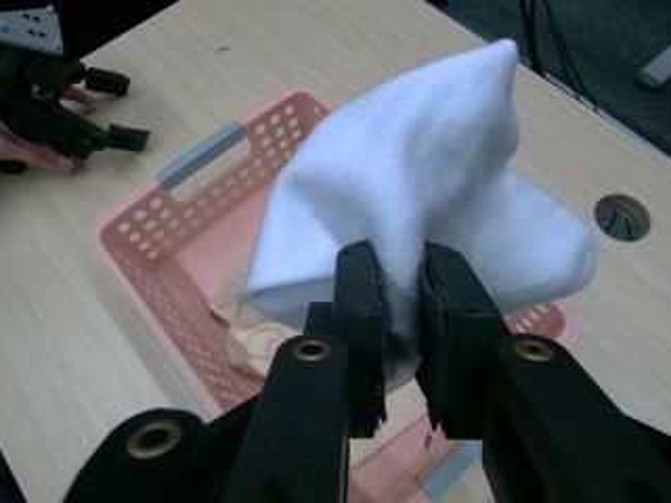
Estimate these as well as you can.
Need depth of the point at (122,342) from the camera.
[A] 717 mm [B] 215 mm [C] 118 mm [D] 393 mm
[D] 393 mm
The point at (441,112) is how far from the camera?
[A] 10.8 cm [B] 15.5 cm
[A] 10.8 cm
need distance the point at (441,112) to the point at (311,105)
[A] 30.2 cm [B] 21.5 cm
[A] 30.2 cm
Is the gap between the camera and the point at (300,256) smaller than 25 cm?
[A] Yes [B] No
[A] Yes
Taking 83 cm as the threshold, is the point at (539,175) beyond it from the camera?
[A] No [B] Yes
[A] No
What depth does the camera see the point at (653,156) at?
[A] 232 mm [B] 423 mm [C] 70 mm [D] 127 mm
[B] 423 mm
